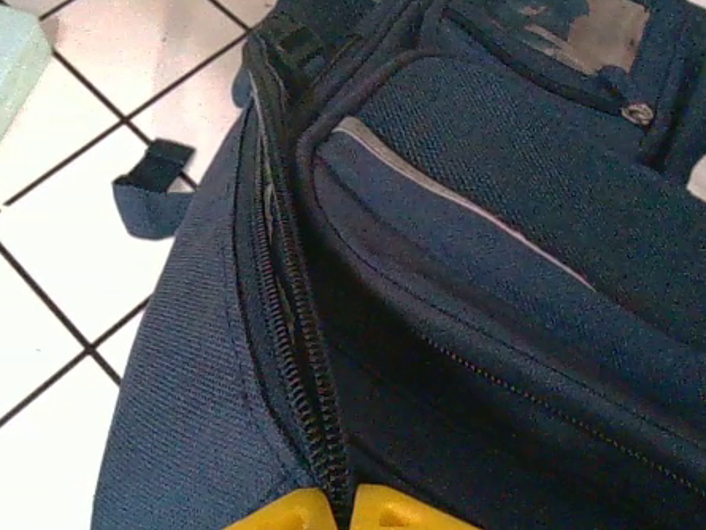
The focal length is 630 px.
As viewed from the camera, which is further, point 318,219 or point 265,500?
point 318,219

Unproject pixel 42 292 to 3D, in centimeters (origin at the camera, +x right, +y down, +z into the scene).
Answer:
(-16.3, 1.5, 32.0)

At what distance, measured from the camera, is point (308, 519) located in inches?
3.06

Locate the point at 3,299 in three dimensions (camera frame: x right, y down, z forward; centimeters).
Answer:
(-18.2, 1.8, 31.7)

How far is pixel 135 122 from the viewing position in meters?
0.368

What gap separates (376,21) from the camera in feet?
0.996

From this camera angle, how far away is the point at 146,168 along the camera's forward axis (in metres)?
0.354

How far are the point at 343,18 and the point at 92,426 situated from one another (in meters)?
0.235

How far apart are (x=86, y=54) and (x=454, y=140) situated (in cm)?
27.8

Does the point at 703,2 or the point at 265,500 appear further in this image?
the point at 703,2

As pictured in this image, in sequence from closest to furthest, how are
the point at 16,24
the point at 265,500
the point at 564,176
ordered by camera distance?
the point at 265,500, the point at 564,176, the point at 16,24

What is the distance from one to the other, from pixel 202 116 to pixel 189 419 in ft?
0.949

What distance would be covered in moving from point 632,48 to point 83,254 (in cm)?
31.1

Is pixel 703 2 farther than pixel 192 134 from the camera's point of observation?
Yes

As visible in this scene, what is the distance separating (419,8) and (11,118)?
0.240m

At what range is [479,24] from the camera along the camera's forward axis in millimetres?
319

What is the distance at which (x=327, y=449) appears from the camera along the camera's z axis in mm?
95

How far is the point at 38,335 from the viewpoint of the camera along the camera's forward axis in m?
0.310

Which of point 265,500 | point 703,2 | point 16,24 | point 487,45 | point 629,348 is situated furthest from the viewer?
point 703,2

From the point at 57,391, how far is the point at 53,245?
81 millimetres

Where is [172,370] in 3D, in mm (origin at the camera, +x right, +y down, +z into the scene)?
(-36, 21, 123)

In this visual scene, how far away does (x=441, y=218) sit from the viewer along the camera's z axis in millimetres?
184

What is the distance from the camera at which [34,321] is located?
1.027ft
